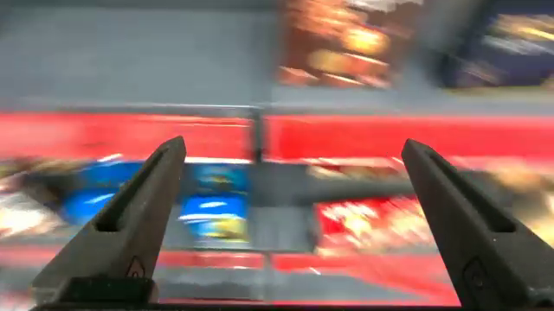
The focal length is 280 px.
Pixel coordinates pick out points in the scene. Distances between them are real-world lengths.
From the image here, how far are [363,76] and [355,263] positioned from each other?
1.483 ft

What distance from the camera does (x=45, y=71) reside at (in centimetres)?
24.7

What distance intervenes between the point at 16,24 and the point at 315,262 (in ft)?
1.836

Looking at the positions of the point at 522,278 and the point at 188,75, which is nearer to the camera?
the point at 522,278

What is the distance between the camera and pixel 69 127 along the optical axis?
22.4 cm

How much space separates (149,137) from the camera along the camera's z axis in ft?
0.756

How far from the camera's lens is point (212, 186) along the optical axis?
0.583 metres

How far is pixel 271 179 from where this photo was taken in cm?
63.6

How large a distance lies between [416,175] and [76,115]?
0.243 m

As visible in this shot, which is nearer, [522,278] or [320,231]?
[522,278]

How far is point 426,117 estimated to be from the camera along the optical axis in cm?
22.4

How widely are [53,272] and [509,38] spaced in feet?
0.886

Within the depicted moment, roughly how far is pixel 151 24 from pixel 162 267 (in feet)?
1.536

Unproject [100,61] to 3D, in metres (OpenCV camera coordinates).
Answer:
(-0.157, -0.084, 0.254)

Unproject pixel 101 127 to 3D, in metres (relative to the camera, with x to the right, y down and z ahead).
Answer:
(-0.137, -0.021, 0.224)

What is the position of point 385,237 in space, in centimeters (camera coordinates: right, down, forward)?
(19.9, 14.9, 50.6)

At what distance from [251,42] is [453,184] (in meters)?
0.226

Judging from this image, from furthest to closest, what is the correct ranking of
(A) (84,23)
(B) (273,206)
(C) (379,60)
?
(B) (273,206)
(A) (84,23)
(C) (379,60)

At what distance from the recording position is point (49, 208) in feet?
1.663

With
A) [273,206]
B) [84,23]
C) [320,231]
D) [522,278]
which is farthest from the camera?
[273,206]

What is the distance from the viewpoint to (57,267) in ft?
0.213

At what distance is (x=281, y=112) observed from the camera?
225 millimetres
